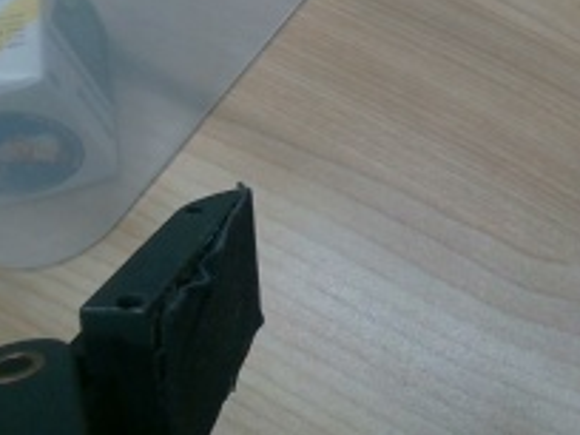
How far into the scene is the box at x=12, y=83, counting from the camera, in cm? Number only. 14.2
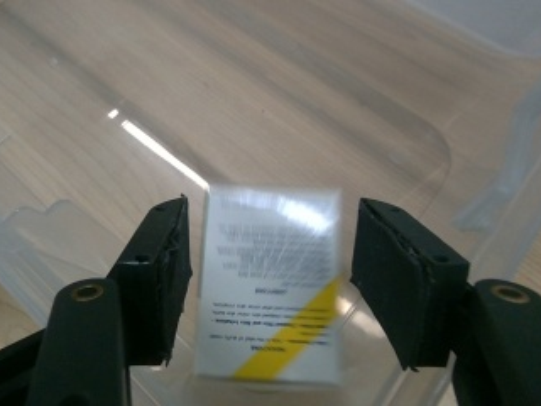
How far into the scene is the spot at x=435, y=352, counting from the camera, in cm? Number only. 7.6
